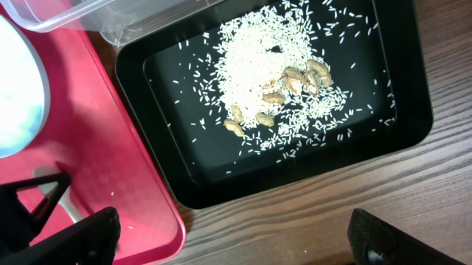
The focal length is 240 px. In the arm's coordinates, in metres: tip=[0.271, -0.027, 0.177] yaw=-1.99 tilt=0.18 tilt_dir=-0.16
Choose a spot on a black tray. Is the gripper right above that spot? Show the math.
Black tray: pixel (194, 164)
Spot straight below the gripper: (242, 122)
Error right in the image ≈ -0.058 m
Error up in the image ≈ -0.054 m
Image right, in the arm's axes = (cos(yaw), sin(yaw)) = (cos(-1.99), sin(-1.99)) = (-0.407, -0.913)
Image up, in the arm's axes = (-sin(yaw), cos(yaw)) = (0.913, -0.407)
Move = error right × image right + error up × image up = -0.058 × (-0.407, -0.913) + (-0.054) × (0.913, -0.407) = (-0.026, 0.075) m
New position = tip + move = (0.271, -0.027) + (-0.026, 0.075) = (0.245, 0.048) m
Distance to move = √((-0.026)² + 0.075²) = 0.079 m
Lined up (within 0.02 m)? 0.079 ≥ 0.02, so no
